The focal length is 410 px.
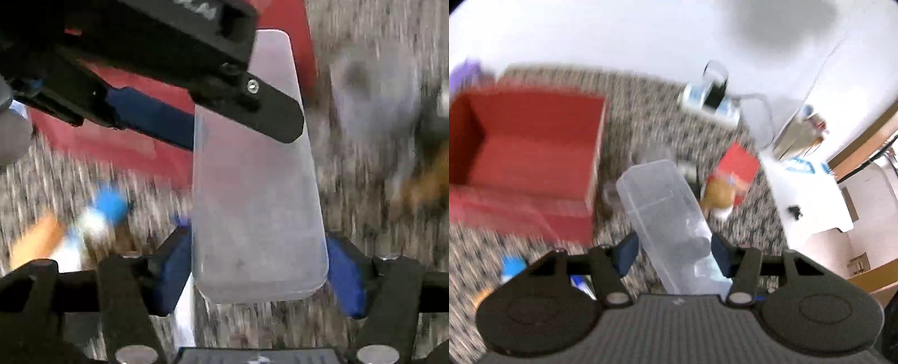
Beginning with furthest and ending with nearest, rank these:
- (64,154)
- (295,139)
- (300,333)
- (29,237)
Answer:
1. (64,154)
2. (29,237)
3. (300,333)
4. (295,139)

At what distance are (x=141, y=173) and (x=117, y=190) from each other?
30 millimetres

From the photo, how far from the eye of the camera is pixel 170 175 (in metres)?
0.387

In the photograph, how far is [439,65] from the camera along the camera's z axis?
0.392m

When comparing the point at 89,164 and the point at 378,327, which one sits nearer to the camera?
the point at 378,327

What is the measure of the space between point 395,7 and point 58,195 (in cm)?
50.2

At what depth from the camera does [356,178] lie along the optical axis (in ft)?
1.083

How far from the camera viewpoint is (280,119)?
135 mm

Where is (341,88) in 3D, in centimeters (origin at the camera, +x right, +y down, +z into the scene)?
(9.8, -7.8, 33.0)

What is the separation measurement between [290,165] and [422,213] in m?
0.196

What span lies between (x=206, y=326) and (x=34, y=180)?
0.310 m

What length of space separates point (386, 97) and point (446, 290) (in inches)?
10.23

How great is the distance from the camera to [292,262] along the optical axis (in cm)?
12.2

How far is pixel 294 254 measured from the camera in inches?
4.85

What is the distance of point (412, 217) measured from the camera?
0.939 feet

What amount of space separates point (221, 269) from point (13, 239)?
37.0 cm

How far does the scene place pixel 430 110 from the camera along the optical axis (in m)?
0.324

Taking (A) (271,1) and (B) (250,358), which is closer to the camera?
(B) (250,358)

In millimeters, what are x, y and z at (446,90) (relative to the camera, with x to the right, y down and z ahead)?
(203, -81, 332)

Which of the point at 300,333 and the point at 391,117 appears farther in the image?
the point at 391,117

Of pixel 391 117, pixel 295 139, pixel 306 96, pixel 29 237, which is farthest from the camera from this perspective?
pixel 306 96

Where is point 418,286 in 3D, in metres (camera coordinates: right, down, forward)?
(0.040, 0.023, 0.078)

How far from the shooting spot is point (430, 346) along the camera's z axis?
0.691 feet
